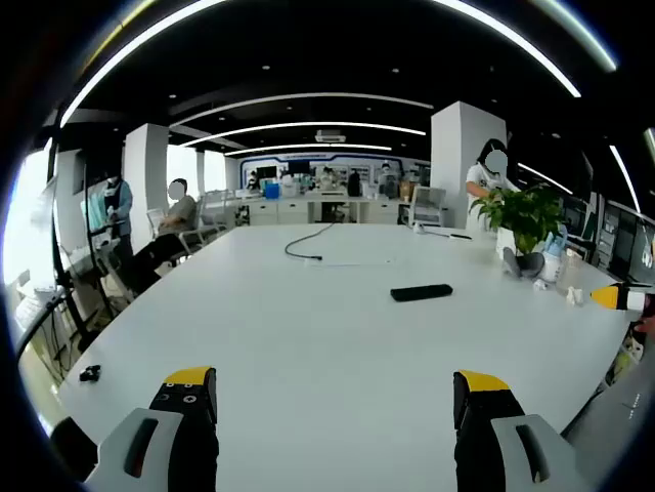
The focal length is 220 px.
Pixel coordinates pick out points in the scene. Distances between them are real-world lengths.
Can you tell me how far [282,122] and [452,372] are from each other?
4.87 metres

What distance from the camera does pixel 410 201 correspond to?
2724 millimetres

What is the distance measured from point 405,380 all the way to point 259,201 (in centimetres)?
271.4

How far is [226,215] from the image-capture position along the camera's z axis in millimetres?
2299

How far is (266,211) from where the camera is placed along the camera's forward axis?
251.3cm

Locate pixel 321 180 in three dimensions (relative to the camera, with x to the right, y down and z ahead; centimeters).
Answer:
(-32.2, -157.7, 391.8)

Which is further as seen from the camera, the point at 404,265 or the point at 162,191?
the point at 162,191

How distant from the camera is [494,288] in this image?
455 mm

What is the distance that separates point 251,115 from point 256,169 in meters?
1.28

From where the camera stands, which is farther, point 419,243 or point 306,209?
point 306,209

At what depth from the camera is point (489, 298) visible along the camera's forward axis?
0.41m

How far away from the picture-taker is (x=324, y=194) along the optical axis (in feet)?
10.79

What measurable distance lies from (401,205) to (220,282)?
2558mm

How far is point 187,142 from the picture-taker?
123.67 inches

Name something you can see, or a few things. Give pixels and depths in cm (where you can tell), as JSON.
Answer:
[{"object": "dark cable", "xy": [287, 247]}, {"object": "black remote control", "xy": [421, 292], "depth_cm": 43.9}, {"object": "white table", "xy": [307, 328], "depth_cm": 34.3}]

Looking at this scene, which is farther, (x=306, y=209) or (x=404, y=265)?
(x=306, y=209)

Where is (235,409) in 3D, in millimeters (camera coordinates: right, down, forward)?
(-117, 166, 185)

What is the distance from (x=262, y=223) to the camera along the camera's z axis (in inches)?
99.87
